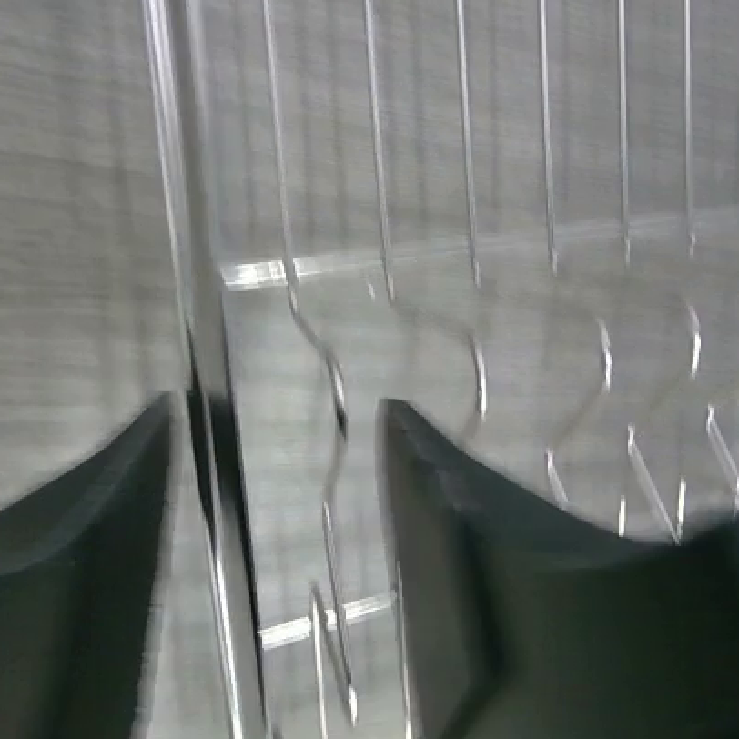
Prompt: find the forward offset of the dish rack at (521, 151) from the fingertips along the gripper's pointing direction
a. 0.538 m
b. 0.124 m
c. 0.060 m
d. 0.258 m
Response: b

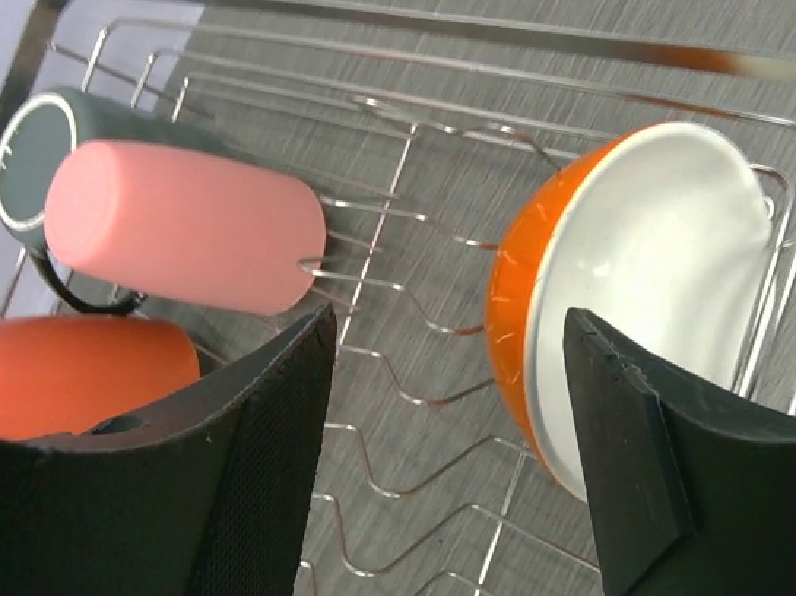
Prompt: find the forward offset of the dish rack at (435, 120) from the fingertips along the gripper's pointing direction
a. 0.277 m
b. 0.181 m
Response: b

